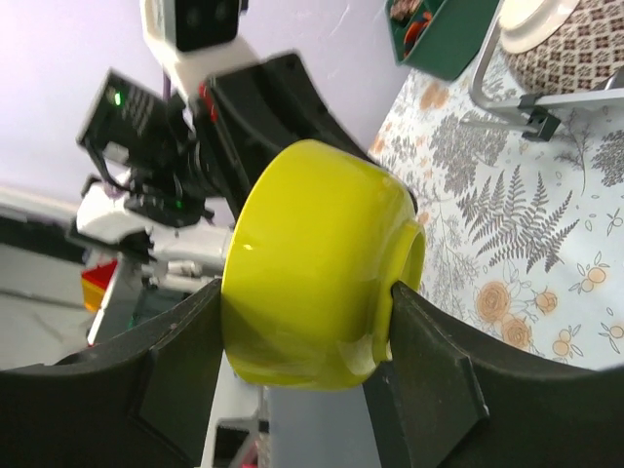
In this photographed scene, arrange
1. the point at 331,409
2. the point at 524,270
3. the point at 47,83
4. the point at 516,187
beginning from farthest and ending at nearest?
the point at 47,83
the point at 331,409
the point at 516,187
the point at 524,270

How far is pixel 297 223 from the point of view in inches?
5.06

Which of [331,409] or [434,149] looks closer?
[434,149]

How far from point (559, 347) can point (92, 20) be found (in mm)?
762

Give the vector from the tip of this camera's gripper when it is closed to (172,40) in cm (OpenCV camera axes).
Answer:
(-7.5, -12.6, 5.6)

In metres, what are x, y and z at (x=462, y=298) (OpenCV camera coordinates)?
(0.158, 0.064, 0.402)

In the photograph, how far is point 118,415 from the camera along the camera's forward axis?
61 mm

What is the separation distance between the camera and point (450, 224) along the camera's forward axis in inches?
17.89

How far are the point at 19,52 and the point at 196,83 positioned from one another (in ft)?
2.053

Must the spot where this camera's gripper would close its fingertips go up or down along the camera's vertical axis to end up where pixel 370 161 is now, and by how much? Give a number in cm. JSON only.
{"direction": "up", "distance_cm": 5.9}

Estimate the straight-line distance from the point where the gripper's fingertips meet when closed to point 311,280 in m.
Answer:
0.026

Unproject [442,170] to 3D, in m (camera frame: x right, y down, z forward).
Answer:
(0.171, -0.090, 0.504)

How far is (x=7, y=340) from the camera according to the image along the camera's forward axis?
2.761 meters

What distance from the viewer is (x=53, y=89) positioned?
0.666 meters

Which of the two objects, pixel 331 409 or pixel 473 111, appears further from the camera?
pixel 331 409

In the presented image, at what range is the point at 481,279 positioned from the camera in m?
0.385

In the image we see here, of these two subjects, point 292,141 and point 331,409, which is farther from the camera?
point 331,409

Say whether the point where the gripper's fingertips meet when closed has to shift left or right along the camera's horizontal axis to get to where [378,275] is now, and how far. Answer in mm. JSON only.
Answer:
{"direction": "right", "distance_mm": 25}

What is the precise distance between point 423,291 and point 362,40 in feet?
1.561

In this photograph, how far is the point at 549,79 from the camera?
0.283m

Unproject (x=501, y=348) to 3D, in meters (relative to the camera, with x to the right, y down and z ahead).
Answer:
(0.040, 0.023, 0.081)

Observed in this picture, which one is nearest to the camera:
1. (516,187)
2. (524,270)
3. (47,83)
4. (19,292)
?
(524,270)

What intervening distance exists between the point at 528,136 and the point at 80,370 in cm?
34.0

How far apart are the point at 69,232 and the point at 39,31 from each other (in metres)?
0.370

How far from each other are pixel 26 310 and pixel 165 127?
336.5 cm

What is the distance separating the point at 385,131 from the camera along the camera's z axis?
71.0 cm

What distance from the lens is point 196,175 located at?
0.281 meters
